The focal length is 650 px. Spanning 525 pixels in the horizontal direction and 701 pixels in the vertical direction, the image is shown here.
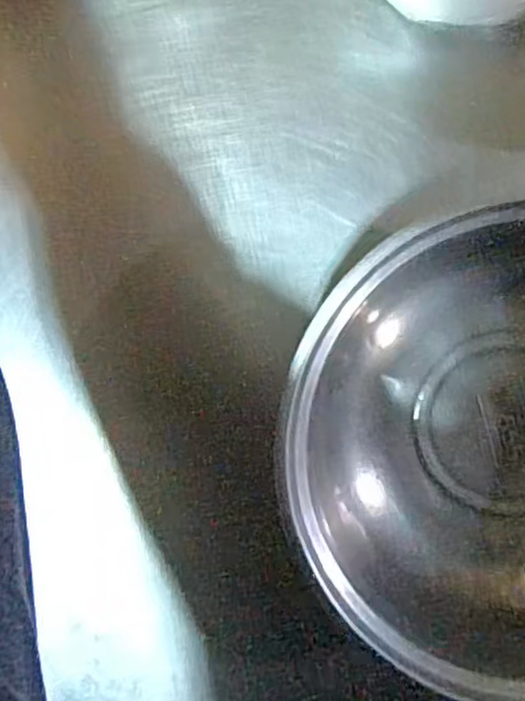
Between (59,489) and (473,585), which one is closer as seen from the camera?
(473,585)

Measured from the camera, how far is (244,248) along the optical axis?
422 millimetres

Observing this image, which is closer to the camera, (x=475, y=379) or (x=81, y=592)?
(x=475, y=379)

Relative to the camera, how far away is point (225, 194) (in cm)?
41.9

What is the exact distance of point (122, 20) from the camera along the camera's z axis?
1.338 feet

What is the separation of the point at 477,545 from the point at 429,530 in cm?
3.3

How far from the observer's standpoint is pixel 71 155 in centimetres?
42.7

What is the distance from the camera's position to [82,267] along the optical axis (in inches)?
17.35

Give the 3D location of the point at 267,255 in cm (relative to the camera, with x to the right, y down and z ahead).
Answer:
(0.4, -6.2, 42.2)

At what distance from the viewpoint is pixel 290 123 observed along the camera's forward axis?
41.2 centimetres

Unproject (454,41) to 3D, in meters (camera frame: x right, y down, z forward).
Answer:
(0.120, -0.193, 0.388)

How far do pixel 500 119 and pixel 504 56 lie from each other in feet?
0.12

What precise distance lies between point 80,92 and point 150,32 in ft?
0.19

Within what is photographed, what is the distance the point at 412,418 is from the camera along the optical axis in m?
0.43

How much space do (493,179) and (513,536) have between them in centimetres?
23.1

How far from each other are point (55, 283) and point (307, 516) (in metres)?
0.22

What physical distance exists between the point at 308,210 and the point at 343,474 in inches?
6.64

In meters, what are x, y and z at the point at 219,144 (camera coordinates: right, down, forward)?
(-0.028, -0.134, 0.417)

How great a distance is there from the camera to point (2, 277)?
43.6 centimetres

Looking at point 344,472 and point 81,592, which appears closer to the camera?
point 344,472

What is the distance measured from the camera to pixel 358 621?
1.190ft
